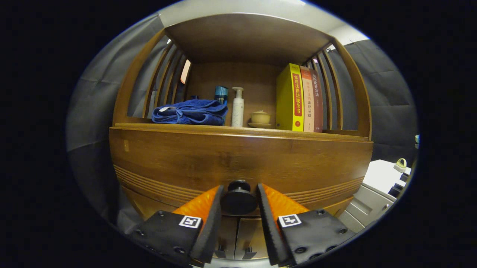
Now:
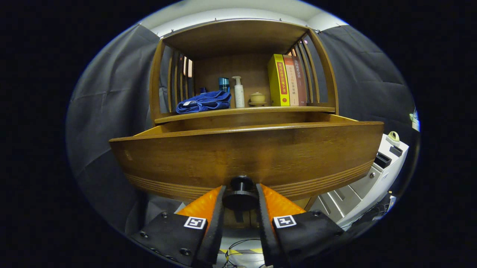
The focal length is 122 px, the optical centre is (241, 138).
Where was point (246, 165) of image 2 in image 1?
moved
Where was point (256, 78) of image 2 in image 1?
[262, 93]
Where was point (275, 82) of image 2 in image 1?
[285, 100]
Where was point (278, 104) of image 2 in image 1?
[288, 128]
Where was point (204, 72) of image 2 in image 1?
[200, 78]
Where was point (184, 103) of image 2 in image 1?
[160, 109]
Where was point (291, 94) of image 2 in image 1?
[307, 117]
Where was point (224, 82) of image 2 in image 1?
[222, 91]
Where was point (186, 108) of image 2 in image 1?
[162, 116]
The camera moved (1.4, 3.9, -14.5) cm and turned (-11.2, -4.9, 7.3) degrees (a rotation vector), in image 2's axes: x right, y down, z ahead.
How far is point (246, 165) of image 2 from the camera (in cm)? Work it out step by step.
Same point in image 1: it moved, so can't triangulate
Depth: about 14.1 cm
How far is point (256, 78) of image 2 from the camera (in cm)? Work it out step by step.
Same point in image 1: (262, 93)
Lens distortion: too large to triangulate
Depth: about 59.3 cm
